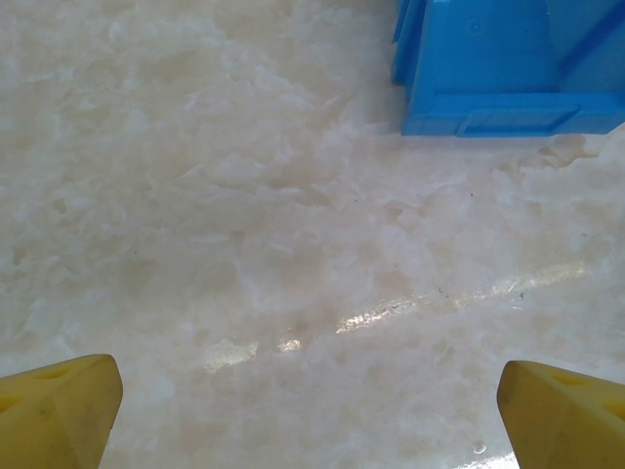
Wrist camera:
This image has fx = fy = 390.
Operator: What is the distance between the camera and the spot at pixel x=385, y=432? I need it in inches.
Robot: 10 inches.
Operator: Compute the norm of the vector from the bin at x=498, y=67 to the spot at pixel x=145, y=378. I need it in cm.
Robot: 37 centimeters.
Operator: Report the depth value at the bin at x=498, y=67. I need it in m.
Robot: 0.32 meters.
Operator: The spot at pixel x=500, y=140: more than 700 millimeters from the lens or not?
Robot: No.
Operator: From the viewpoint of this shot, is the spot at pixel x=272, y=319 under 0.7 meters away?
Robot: Yes.
